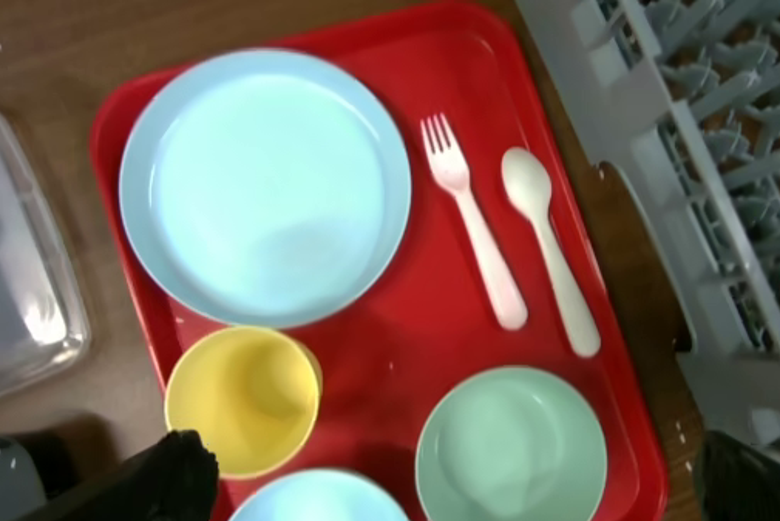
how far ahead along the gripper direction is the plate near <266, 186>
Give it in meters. The plate near <266, 186>: 0.264 meters.
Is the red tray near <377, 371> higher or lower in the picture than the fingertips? The red tray near <377, 371> is higher in the picture.
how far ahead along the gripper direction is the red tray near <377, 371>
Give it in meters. The red tray near <377, 371>: 0.209 meters.
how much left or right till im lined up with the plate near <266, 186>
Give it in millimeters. My estimate is 129 millimeters left.
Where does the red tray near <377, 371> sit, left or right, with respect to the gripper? The answer is left.
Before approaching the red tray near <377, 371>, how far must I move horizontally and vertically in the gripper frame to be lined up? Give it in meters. It's 0.053 meters left and 0.135 meters down.
